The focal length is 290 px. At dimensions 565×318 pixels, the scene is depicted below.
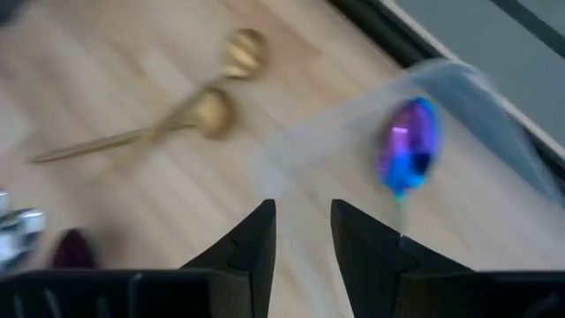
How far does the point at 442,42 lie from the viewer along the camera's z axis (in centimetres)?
23.7

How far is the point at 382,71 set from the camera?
9.36 inches

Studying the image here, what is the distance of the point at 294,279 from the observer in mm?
216

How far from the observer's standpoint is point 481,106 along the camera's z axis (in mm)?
231

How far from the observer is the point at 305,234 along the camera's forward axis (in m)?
0.22

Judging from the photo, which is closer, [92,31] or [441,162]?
[441,162]

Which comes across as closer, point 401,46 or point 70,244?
point 70,244

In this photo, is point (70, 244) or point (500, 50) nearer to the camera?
point (70, 244)

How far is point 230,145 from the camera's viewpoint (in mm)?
231

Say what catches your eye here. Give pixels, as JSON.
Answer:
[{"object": "clear container", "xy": [459, 97]}]

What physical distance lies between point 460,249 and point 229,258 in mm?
220

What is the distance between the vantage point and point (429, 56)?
0.24 metres

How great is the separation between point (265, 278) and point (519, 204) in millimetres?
241

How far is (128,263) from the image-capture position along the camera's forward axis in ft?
0.72

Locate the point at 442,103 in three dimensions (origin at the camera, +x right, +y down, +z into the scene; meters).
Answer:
(0.133, -0.047, 0.233)

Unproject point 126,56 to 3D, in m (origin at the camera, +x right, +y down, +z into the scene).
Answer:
(-0.132, -0.090, 0.245)

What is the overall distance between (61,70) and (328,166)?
0.793ft

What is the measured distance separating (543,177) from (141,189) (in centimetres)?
31.5
